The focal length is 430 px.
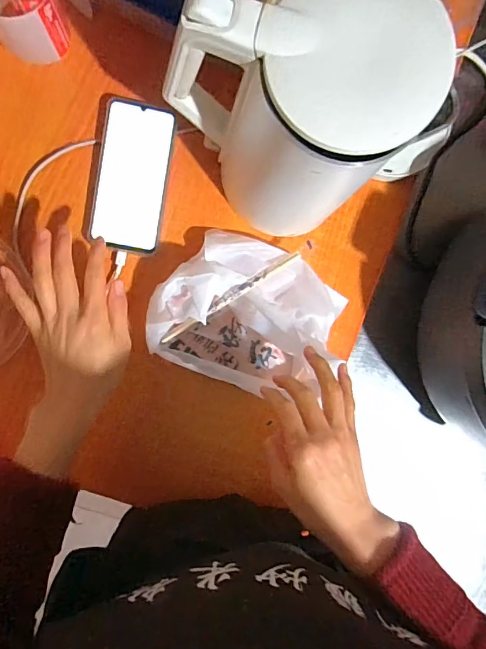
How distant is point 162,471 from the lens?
53.0 cm

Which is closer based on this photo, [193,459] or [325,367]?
[325,367]

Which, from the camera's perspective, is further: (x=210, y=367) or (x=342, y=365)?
(x=210, y=367)

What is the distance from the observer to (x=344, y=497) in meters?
0.347

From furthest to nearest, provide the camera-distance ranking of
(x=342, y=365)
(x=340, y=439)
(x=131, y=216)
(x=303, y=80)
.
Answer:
1. (x=131, y=216)
2. (x=342, y=365)
3. (x=340, y=439)
4. (x=303, y=80)

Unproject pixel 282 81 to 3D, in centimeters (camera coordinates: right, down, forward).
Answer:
(2.7, -16.4, 30.0)

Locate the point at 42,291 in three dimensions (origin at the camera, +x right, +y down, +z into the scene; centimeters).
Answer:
(-18.6, -2.9, 40.3)

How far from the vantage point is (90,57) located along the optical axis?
51.2 cm

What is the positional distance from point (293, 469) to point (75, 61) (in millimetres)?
509

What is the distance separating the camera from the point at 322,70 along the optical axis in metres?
0.296

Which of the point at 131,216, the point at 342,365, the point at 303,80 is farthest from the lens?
the point at 131,216

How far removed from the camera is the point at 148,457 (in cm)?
52.9

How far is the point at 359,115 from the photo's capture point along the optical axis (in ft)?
0.975

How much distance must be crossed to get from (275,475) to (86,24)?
21.37 inches

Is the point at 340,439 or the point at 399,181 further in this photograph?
the point at 399,181

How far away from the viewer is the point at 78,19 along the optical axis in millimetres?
511

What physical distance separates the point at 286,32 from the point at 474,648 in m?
0.457

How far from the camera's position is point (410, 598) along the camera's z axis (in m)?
0.319

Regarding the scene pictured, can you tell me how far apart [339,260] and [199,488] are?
33.7cm

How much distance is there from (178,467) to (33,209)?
352 millimetres

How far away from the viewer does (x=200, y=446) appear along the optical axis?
53.3 centimetres

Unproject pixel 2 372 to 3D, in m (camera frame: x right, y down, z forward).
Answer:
(-0.280, 0.058, 0.503)

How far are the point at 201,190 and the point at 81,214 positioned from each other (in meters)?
0.144
